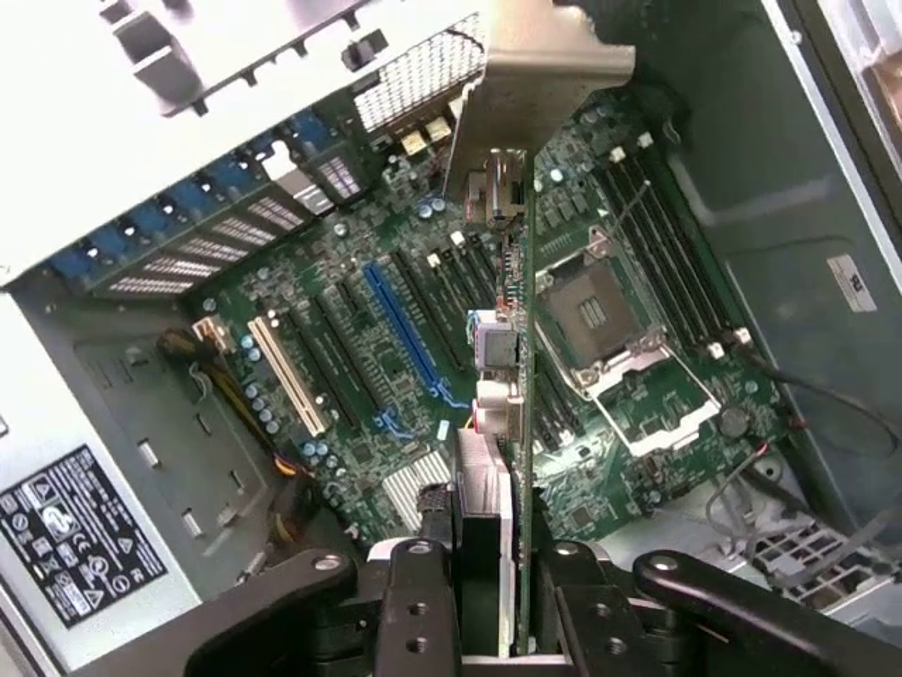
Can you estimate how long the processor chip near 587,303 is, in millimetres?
approximately 68 mm
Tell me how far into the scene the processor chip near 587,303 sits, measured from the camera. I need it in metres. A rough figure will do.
approximately 0.37 m
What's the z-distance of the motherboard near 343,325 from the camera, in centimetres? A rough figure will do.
approximately 37 cm
